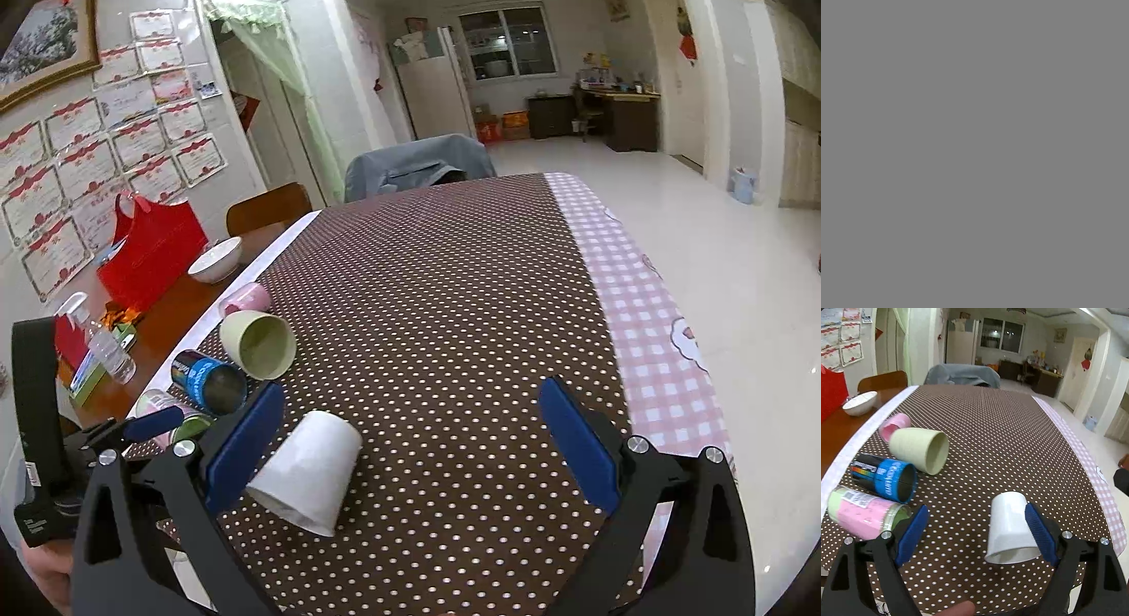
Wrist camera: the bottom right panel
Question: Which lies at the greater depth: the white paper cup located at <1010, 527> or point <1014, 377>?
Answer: point <1014, 377>

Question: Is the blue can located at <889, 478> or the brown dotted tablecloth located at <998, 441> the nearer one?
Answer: blue can

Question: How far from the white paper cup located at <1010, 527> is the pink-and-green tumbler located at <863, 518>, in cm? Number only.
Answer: 17.6

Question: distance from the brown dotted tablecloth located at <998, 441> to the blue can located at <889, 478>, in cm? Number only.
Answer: 26.6

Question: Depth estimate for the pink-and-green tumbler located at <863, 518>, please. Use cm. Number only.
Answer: 12.7

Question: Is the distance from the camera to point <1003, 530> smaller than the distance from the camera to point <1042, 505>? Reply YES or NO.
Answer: YES

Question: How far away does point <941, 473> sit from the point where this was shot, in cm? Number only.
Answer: 27.2

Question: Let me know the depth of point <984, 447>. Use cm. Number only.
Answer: 33.9

